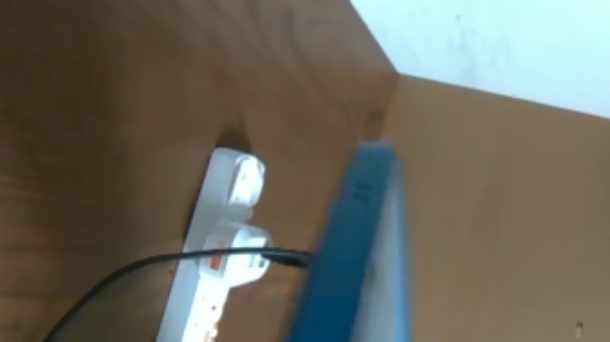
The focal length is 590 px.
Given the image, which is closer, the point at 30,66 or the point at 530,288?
the point at 30,66

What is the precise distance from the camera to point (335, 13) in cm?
66.8

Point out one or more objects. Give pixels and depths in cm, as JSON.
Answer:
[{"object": "socket", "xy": [204, 295], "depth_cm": 51.3}]

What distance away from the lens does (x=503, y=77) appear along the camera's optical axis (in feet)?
2.530

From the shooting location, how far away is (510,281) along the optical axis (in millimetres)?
789

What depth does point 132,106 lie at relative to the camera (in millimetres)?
414

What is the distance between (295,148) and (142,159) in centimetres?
25.1

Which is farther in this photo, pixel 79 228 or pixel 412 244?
pixel 412 244

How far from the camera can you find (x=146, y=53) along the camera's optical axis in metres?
0.414

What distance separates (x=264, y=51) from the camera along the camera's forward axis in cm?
55.1

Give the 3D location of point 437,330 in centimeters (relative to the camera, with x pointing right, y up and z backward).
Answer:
(18.9, -22.7, -81.8)

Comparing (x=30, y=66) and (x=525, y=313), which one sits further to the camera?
(x=525, y=313)

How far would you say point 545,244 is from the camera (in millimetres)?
779

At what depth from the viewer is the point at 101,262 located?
16.74 inches

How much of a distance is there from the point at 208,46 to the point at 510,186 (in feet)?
1.678

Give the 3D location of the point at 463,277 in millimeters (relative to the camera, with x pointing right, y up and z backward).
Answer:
(226, -152, -817)

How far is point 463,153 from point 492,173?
0.053 metres

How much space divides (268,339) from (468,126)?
41.3 cm
